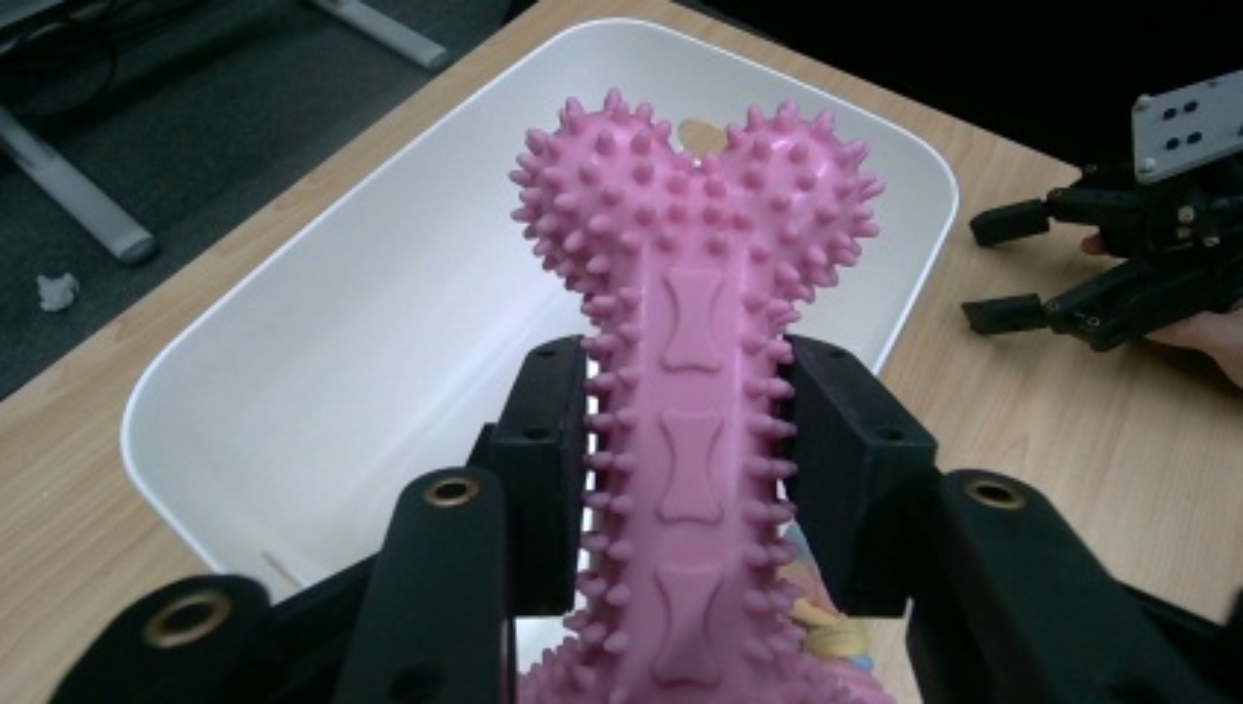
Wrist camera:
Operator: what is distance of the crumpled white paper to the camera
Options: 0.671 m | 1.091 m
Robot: 1.091 m
